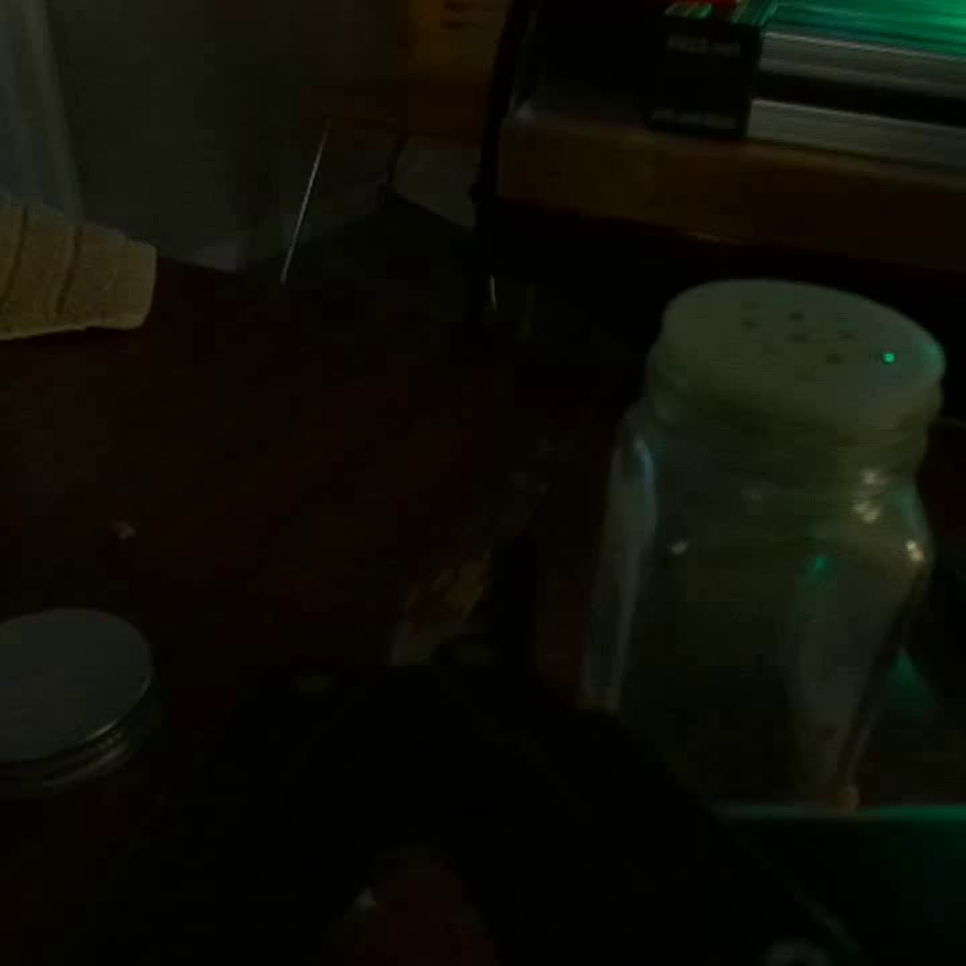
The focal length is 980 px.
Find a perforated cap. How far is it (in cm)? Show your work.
Pixel: (800, 366)
Edge pixels: (663, 326), (938, 385)
Span in the image = sqrt((938 - 663)^2 + (385 - 326)^2) = 281 px
True span ≈ 3.8 cm
Distance from the camera = focal length * true span / span in the image = 980 * 3.8 / 281 = 13.3 cm
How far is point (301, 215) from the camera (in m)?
2.466
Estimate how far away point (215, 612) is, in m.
0.237
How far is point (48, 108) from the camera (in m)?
1.802
